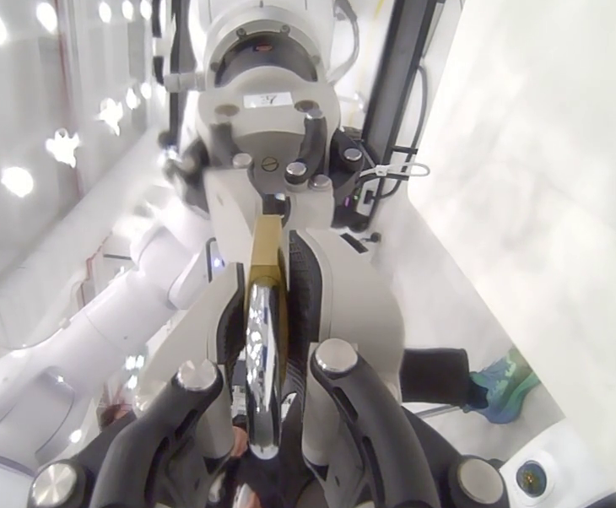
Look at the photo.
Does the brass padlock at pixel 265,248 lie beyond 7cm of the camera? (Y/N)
Y.
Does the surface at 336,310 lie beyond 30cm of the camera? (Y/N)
N.
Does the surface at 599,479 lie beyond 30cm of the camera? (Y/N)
Y.
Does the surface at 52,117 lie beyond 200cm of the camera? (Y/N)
Y.
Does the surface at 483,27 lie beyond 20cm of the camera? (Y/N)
Y.
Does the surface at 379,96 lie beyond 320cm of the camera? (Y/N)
N.
